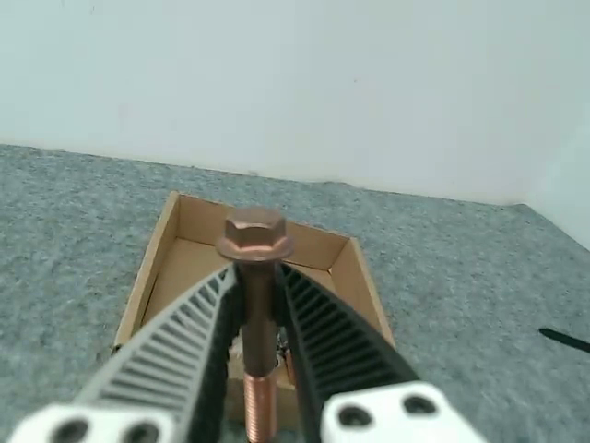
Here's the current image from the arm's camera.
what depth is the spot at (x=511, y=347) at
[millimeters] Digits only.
364
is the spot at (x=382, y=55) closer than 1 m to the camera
Yes.
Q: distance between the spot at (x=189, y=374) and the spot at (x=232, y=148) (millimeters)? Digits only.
431
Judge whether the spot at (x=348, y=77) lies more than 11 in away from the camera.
Yes.
